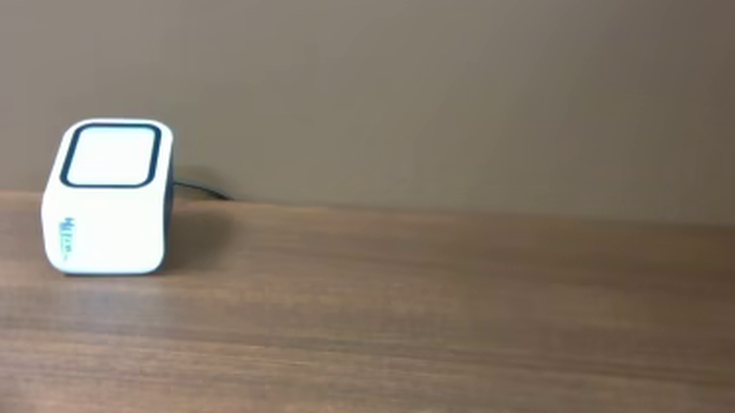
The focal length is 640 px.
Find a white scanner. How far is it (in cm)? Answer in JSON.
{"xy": [107, 191], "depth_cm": 47.6}
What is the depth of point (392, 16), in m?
0.55
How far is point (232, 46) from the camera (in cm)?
56.7
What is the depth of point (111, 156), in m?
0.51
